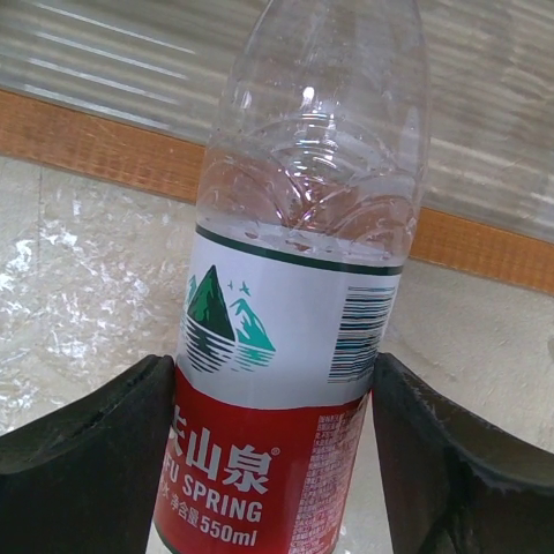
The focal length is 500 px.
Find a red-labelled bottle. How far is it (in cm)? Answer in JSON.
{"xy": [320, 139], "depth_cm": 12.4}
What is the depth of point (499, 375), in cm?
22.2
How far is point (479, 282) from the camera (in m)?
0.220
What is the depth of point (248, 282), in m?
0.115
